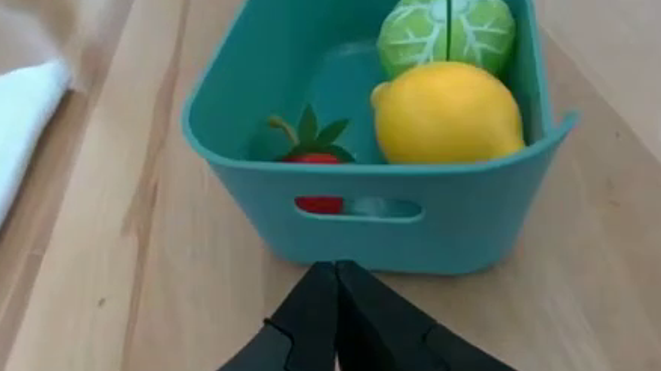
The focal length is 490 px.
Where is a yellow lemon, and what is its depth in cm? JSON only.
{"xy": [448, 112], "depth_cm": 15.2}
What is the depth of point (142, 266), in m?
0.194
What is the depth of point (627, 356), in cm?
13.1
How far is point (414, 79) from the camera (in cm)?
16.2
